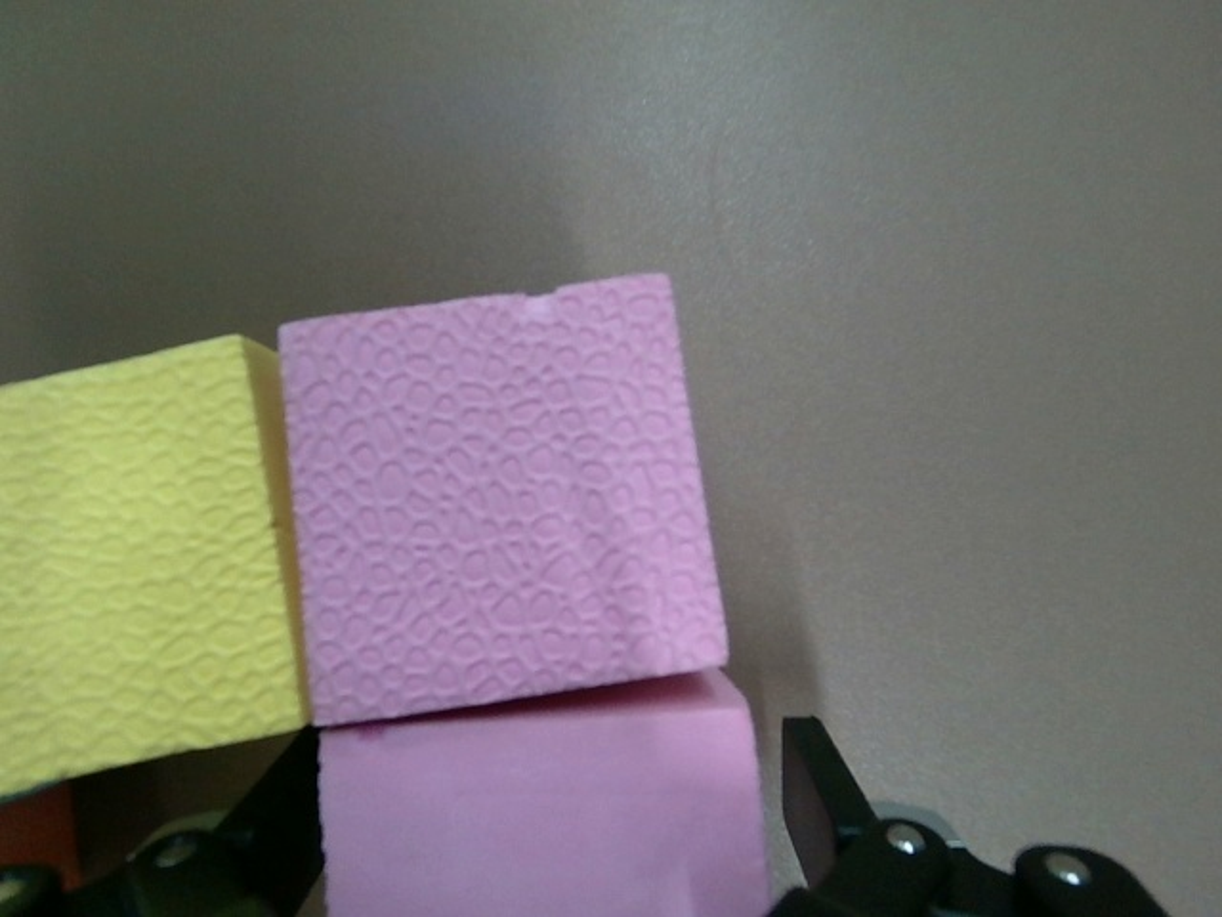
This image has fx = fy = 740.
the pink block at (499, 497) broader than 1 in
Answer:
yes
Give the depth of the yellow block at (149, 639) relative to the camera.
Answer:
4.2 in
Checking: how far is the pink block at (499, 497) from my camera right now?
Answer:
4.3 in
